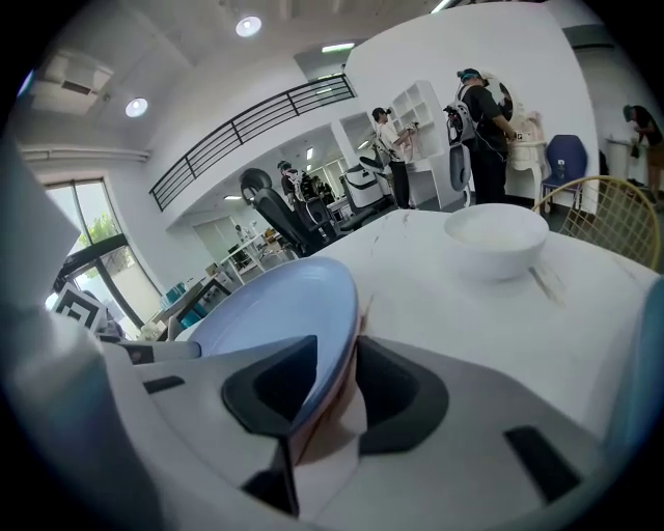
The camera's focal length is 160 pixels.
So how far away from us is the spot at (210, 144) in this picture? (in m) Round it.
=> The camera is 2.72 m from the spot at (210, 144).
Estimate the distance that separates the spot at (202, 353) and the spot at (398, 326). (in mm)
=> That's roughly 214 mm.
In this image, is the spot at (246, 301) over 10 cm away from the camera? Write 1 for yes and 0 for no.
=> 1
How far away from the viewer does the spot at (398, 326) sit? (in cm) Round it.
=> 13 cm or so.
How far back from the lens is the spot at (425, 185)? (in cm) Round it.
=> It's 234 cm away.
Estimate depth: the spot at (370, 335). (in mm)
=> Somewhere near 131 mm.
